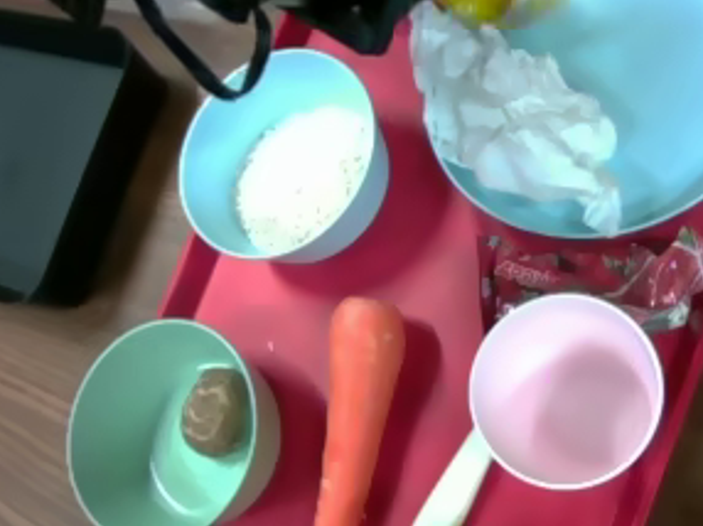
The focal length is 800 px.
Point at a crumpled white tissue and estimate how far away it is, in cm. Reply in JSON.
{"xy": [522, 97], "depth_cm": 39.5}
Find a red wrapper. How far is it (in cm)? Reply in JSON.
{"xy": [596, 276], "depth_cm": 38.0}
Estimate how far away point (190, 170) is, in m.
0.442
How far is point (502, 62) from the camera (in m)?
0.391
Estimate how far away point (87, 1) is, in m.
0.236
